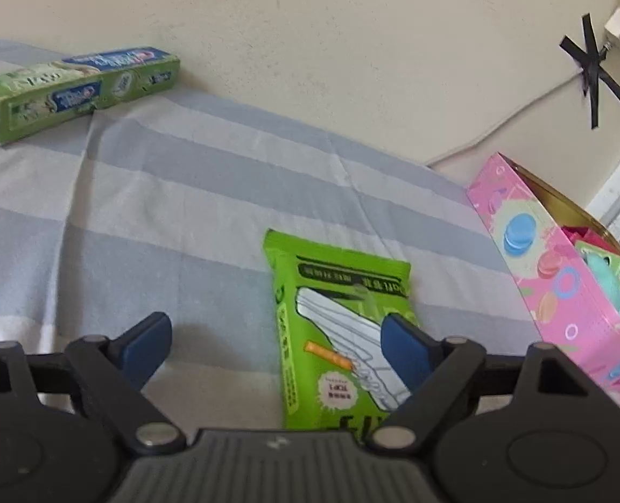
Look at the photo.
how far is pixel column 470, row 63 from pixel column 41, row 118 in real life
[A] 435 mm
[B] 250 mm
[A] 435 mm

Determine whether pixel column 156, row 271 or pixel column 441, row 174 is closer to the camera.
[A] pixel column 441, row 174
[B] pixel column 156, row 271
[B] pixel column 156, row 271

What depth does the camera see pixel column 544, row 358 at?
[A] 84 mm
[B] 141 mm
[A] 84 mm

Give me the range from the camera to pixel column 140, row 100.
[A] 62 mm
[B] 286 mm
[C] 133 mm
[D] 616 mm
[B] 286 mm

